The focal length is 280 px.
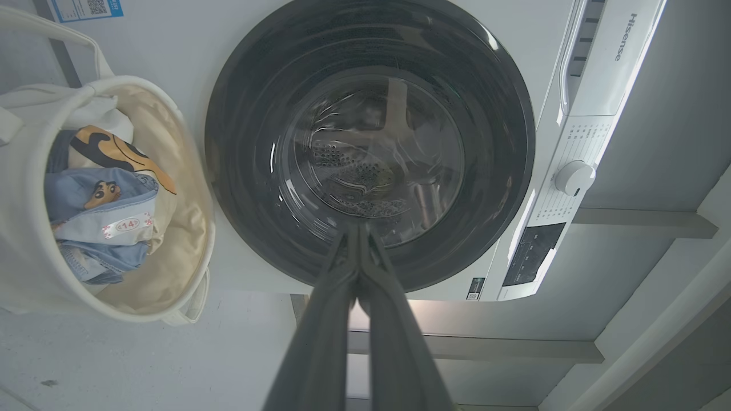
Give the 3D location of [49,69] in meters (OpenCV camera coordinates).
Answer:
(-0.470, -0.198, 0.398)

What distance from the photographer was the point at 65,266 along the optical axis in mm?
244

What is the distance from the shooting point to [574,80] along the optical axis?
38.2 centimetres

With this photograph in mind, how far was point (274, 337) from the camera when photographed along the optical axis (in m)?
1.428

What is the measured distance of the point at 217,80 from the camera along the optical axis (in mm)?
368

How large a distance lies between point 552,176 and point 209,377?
1.080 m

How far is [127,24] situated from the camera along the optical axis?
36.4 cm

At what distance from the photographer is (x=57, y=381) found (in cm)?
42.2

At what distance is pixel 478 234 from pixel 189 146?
48.2 centimetres

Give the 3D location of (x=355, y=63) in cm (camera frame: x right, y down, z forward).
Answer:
(-0.8, -18.2, 37.3)

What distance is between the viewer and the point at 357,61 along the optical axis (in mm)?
372

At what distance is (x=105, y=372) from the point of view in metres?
0.512

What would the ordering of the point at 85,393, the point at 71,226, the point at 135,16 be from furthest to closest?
the point at 85,393 > the point at 135,16 > the point at 71,226

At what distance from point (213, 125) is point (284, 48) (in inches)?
5.87

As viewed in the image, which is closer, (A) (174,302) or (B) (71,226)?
(B) (71,226)

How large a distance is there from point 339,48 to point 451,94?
160 mm

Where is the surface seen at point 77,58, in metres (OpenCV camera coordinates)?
(-0.426, -0.214, 0.402)

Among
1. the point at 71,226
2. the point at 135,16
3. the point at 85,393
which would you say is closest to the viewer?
the point at 71,226

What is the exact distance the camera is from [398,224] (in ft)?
1.691

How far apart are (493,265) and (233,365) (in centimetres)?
99.1

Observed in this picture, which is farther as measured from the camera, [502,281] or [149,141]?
[502,281]

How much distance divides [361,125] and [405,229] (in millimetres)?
200
